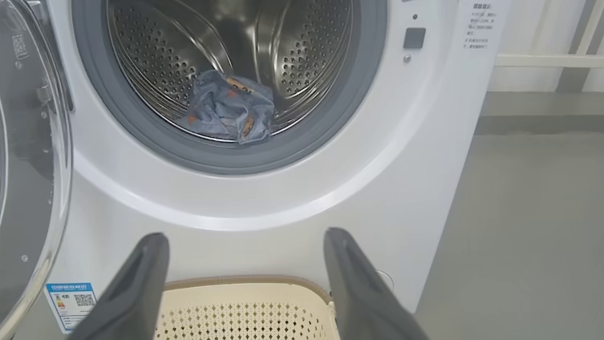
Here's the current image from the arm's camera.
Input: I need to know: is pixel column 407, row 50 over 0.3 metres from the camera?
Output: yes
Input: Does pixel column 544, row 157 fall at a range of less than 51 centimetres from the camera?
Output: no
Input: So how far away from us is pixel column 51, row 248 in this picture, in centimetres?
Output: Maybe 26.1 centimetres.
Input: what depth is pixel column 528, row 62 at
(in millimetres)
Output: Roughly 1428 millimetres.
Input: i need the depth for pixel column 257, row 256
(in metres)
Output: About 0.532 metres from the camera.
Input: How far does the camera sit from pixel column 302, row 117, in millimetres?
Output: Pixel column 302, row 117 sits about 493 millimetres away.
